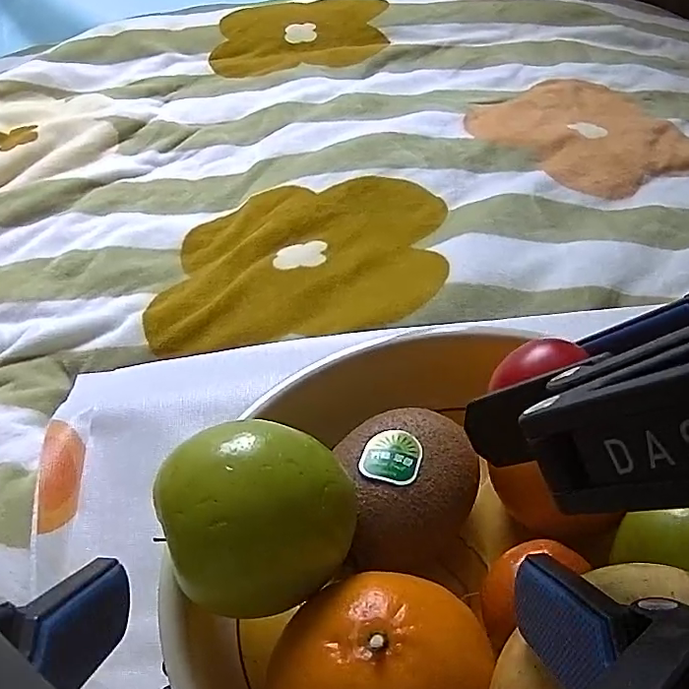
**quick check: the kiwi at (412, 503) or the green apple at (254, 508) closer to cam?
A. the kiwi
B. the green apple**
B.

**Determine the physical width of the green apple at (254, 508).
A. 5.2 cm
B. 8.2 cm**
A.

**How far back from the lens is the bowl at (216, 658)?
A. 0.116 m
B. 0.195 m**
B.

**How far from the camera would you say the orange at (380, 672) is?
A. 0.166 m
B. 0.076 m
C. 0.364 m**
A.

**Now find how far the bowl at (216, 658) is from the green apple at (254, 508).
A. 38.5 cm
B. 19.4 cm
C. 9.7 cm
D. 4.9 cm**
D.

